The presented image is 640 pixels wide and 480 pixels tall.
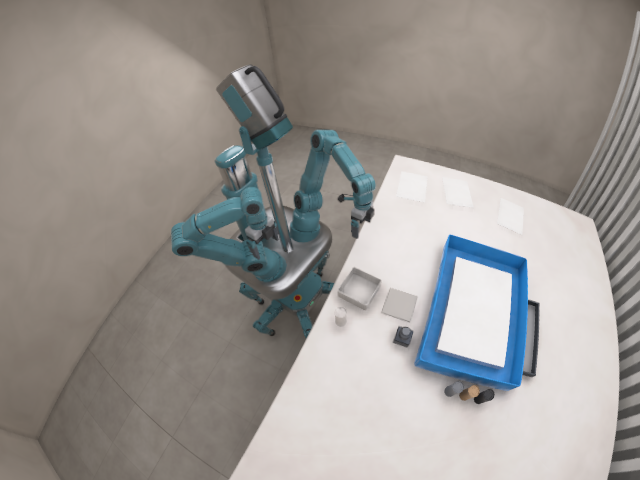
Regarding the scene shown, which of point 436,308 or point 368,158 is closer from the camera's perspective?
point 436,308

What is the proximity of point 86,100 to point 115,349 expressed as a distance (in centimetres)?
189.0

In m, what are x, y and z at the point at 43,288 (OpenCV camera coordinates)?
(-2.000, 0.351, 1.229)

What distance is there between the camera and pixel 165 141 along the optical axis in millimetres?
2012

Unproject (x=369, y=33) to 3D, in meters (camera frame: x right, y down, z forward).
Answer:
(0.511, -2.132, 2.232)

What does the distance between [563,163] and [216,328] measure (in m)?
3.822

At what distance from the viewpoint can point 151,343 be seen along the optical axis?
1.690m

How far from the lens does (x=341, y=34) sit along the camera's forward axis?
235.2 cm

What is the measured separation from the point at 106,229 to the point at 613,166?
373.5 cm

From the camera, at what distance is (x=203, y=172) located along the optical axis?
257.0 cm

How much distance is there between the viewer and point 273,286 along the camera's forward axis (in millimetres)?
1203

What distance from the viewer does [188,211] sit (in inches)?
99.85

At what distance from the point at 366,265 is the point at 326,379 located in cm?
50.4

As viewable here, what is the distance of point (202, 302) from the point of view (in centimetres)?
190.4

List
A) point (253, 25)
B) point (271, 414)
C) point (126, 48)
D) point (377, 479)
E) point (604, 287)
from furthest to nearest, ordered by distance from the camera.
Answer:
1. point (253, 25)
2. point (126, 48)
3. point (604, 287)
4. point (271, 414)
5. point (377, 479)

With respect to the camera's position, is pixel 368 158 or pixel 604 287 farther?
pixel 368 158

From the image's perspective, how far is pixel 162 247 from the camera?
7.561ft

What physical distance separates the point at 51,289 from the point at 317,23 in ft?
11.530

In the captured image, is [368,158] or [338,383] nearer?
[338,383]

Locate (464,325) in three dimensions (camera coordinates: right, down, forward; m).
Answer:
(0.536, 0.317, 0.884)

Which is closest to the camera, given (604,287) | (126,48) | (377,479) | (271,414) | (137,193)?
(377,479)

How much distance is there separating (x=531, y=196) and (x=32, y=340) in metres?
3.646

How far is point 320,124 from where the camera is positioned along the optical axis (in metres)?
3.401
